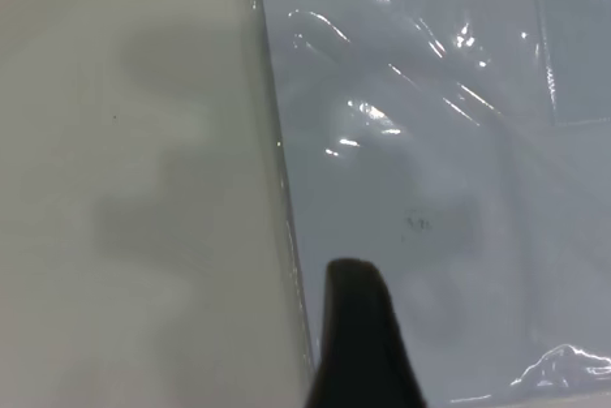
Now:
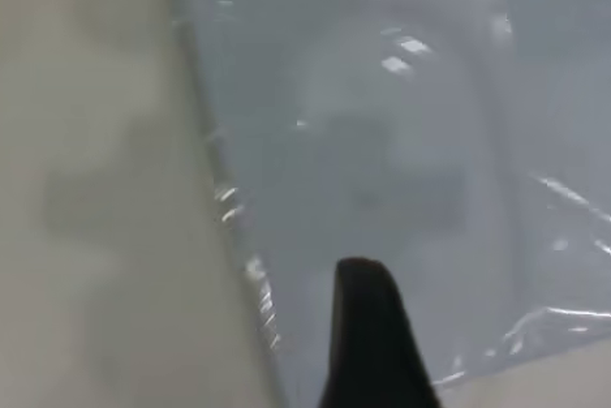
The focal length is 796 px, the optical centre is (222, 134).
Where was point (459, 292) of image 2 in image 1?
[488, 323]
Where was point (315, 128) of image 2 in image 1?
[369, 158]
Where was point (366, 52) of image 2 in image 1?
[422, 94]
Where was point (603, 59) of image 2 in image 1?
out of view
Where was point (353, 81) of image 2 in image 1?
[407, 119]
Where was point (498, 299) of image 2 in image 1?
[524, 333]
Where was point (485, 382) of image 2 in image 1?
out of view
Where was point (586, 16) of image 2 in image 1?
out of view
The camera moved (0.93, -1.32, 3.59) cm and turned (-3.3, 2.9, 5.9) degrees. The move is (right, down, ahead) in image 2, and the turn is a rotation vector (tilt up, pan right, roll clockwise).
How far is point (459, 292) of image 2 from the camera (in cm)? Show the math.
Same point in image 1: (488, 323)
Lens distortion: small
Without the rotation = (488, 323) rotated by (3.3, -2.9, -5.9) degrees = (456, 247)
Shift in y = 247 − 292 = -45 px
Pixels from centre = 247 − 134 = 113 px
Depth = (focal length × move down − pixels from centre × move ahead) / shift = (796 × (-1.32) − 113 × 3.59) / (-45) = (-1050.72 − 405.67) / (-45) = -1456.39 / (-45) = 32.4 cm
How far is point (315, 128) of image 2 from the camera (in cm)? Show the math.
Same point in image 1: (369, 158)
Lens distortion: small
Without the rotation = (369, 158) rotated by (3.3, -2.9, -5.9) degrees = (327, 99)
Shift in y = 99 − 128 = -29 px
Pixels from centre = 99 − 134 = -35 px
Depth = (focal length × move down − pixels from centre × move ahead) / shift = (796 × (-1.32) − (-35) × 3.59) / (-29) = (-1050.72 − (-125.65)) / (-29) = -925.07 / (-29) = 31.9 cm
